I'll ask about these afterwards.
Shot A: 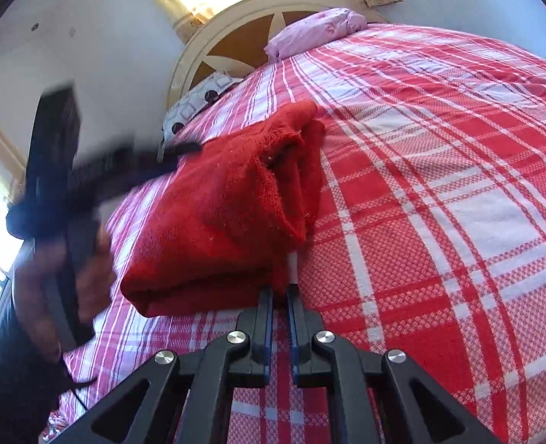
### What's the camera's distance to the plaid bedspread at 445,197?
The depth is 11 centimetres.

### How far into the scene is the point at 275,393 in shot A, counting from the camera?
Somewhere near 9 centimetres.

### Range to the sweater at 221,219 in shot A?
It's 14 centimetres away.

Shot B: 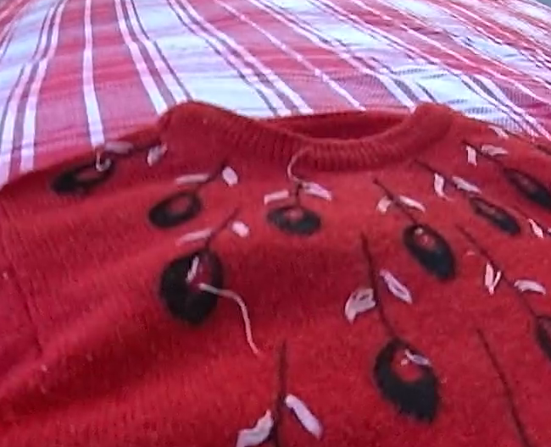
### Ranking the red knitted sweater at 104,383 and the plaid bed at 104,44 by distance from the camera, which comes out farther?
I think the plaid bed.

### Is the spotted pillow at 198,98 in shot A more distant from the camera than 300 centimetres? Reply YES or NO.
NO

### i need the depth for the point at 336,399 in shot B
14 centimetres or so.

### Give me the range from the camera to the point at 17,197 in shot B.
About 22 centimetres.

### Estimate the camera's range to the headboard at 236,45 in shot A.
Somewhere near 129 centimetres.

